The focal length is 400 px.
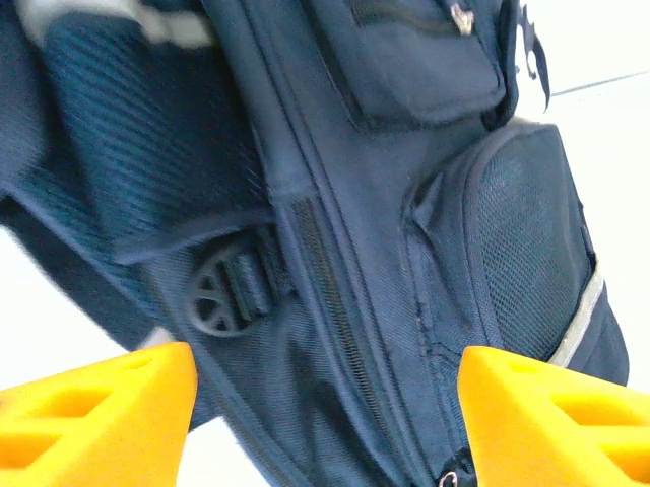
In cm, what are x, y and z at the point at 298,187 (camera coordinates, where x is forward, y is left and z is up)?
(13.5, 0.9, 1.8)

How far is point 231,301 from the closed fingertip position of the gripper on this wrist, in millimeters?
57

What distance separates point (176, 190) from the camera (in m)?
0.124

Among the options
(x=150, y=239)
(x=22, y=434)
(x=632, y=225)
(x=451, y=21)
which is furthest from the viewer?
(x=632, y=225)

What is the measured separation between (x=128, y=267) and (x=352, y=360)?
8.6 centimetres

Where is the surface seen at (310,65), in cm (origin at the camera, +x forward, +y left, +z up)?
(13.5, 0.5, 6.0)

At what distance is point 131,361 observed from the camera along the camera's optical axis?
0.261ft

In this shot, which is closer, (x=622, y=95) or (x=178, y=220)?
(x=178, y=220)

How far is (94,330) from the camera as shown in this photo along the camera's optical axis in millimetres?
156

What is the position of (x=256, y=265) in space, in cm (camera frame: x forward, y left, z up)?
(14.5, 2.4, -0.9)

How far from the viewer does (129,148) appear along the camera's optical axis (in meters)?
0.116

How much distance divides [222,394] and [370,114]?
0.378ft

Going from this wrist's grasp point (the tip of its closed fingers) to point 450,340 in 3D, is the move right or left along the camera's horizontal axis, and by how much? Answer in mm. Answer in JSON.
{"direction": "right", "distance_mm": 50}

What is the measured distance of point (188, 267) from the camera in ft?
0.427

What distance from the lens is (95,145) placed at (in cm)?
11.3

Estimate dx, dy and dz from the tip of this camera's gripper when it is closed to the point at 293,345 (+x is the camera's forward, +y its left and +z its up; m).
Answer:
(0.061, 0.013, -0.011)

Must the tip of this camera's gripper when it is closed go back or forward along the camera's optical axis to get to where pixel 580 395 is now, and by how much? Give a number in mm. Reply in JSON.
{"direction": "back", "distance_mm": 26}

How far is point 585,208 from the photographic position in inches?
24.48

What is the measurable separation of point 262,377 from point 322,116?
99mm

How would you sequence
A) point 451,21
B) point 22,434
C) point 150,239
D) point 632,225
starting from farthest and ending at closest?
1. point 632,225
2. point 451,21
3. point 150,239
4. point 22,434

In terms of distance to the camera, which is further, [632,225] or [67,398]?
[632,225]

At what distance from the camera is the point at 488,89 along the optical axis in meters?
0.196

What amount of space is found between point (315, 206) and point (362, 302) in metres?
0.039

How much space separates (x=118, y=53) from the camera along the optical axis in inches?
4.42

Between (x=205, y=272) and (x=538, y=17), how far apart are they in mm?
582

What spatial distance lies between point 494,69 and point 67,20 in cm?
18.8

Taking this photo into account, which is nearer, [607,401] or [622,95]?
[607,401]
